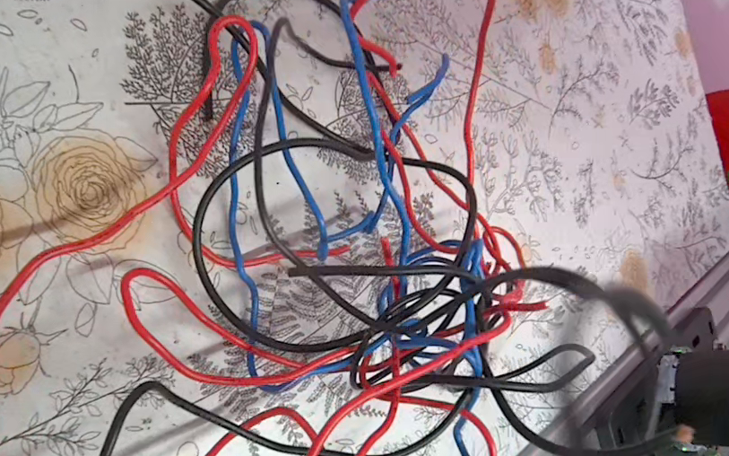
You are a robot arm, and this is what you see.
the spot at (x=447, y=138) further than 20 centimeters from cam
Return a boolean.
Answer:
True
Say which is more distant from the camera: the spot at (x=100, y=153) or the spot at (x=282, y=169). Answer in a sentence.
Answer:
I think the spot at (x=282, y=169).
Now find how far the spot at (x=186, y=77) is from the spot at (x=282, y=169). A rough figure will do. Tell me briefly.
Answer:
~5 centimeters
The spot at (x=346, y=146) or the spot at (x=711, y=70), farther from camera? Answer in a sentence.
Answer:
The spot at (x=711, y=70), it's more distant.
